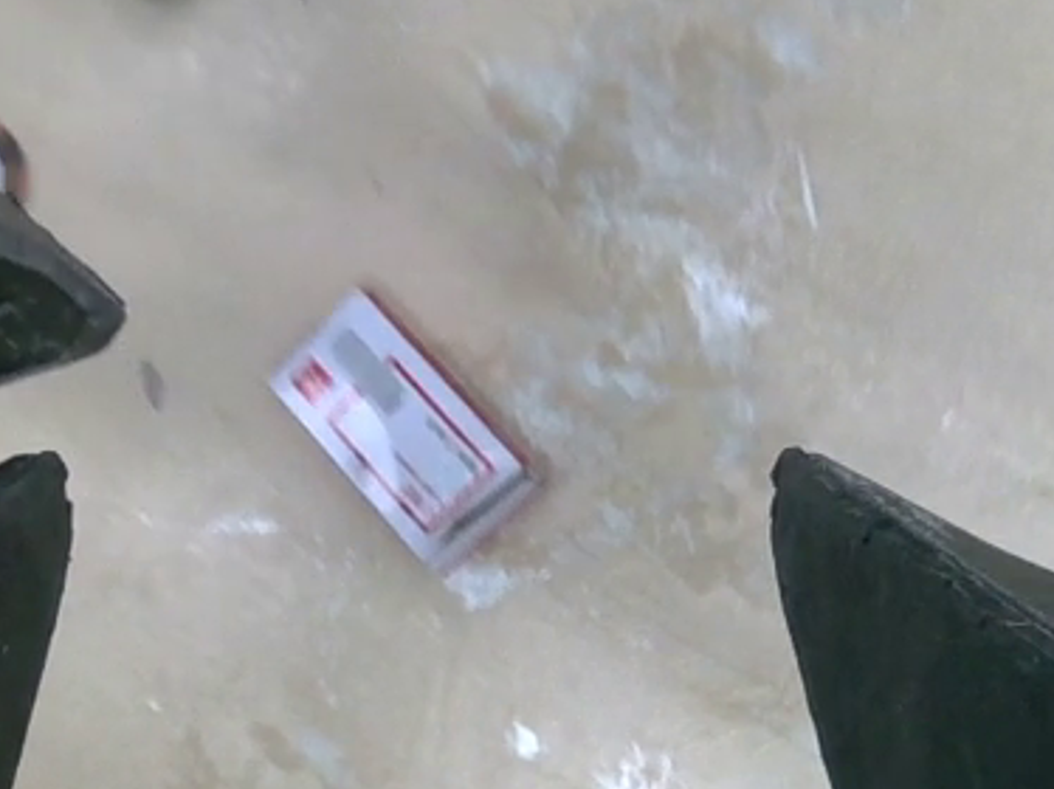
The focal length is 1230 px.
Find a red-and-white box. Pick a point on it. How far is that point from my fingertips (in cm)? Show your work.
Where the fingertips would meet: at (407, 549), depth ≈ 14.8 cm
Red-and-white box: at (370, 393), depth ≈ 34.0 cm
Ahead = object depth - fingertip depth = 34.0 - 14.8 = 19.2 cm
Right of the fingertips ≈ -1.3 cm
Down from the fingertips ≈ -0.9 cm
Distance = √(ahead² + right² + down²) = √(19.2² + (-1.3)² + (-0.9)²) = 19.3 cm
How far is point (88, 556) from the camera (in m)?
0.37
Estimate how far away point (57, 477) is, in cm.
14.7
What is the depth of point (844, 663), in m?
0.12
